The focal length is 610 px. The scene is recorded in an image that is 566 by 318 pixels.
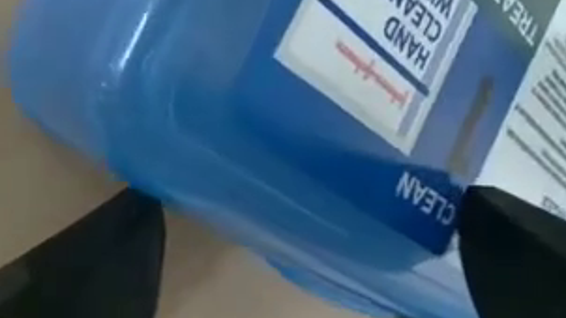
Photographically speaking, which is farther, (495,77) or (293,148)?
(495,77)

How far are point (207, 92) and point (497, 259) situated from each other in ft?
0.17

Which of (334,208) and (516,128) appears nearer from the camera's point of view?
(334,208)

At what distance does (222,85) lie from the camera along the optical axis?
0.07 m

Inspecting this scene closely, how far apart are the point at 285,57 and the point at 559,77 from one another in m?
0.07

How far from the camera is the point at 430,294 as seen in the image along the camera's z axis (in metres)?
0.11

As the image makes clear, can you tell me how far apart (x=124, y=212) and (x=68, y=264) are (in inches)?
0.70

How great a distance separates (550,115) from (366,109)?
50 mm

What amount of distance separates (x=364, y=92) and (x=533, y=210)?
1.24 inches

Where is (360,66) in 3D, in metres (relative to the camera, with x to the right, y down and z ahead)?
(0.011, -0.014, 0.088)

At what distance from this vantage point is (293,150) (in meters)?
0.08

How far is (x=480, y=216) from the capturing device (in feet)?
0.32

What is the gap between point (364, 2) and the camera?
0.279ft

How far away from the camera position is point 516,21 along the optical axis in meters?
0.11

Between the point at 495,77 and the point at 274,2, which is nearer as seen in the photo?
the point at 274,2

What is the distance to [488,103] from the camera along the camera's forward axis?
10.8 centimetres

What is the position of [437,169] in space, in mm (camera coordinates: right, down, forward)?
(26, 2, 104)

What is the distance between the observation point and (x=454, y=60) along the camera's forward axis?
0.10m

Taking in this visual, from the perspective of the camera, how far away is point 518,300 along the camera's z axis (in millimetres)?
89

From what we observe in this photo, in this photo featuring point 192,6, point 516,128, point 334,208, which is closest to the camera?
point 192,6

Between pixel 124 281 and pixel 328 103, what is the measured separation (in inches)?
1.47

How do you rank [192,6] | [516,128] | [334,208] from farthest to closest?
[516,128] → [334,208] → [192,6]

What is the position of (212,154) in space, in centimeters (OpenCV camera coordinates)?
(-0.9, -0.1, 7.7)
